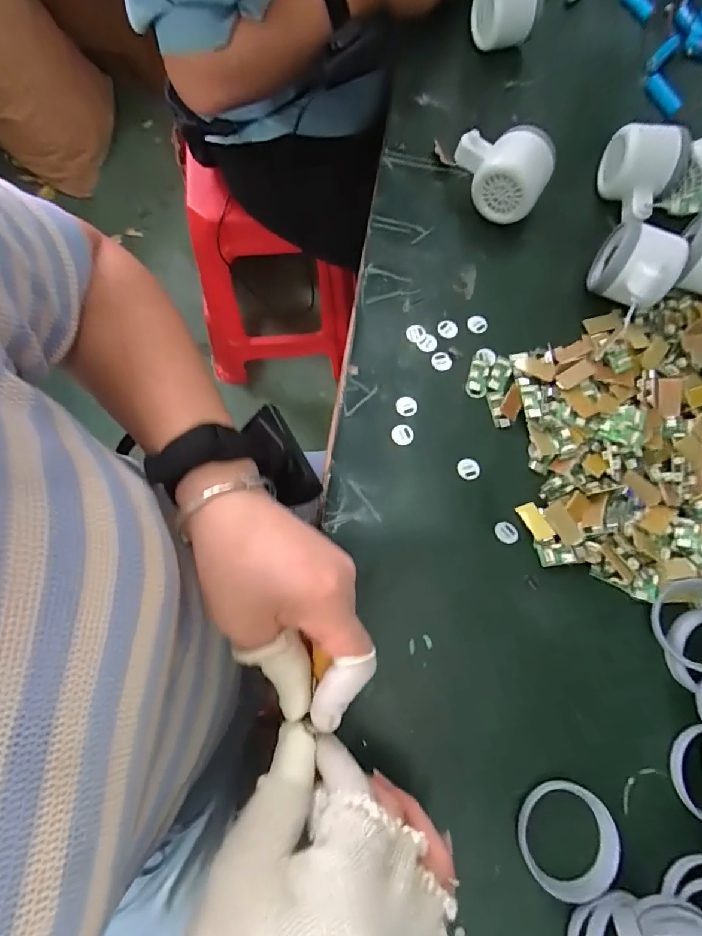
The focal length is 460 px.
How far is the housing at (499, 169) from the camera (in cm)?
42.4
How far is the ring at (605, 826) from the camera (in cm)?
28.2
